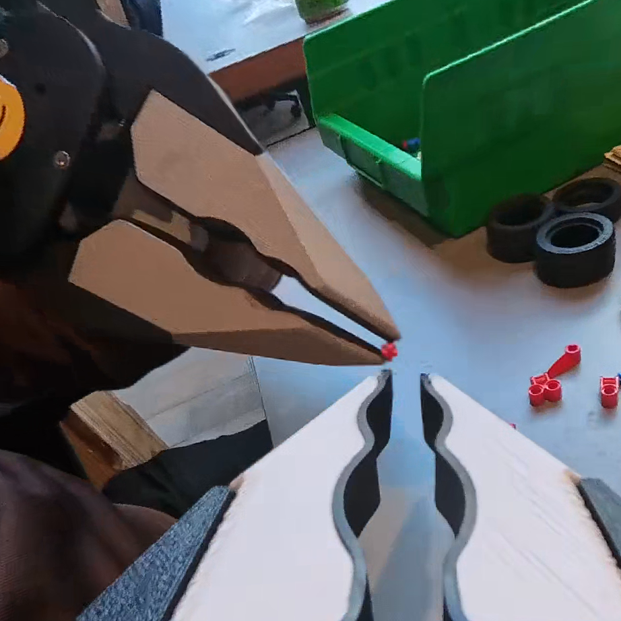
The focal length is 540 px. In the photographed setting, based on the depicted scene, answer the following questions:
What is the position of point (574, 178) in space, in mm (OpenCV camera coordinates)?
(191, -91, 388)

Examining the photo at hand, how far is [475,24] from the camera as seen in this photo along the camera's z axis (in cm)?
52.1

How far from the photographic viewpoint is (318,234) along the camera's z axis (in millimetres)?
166

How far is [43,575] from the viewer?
233mm

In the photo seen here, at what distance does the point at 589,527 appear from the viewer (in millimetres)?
74

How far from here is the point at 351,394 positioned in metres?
0.122

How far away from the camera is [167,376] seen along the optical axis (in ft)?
5.642

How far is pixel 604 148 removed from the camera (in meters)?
0.381

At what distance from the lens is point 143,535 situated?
0.962 feet

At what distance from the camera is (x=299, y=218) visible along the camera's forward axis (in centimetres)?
16.6
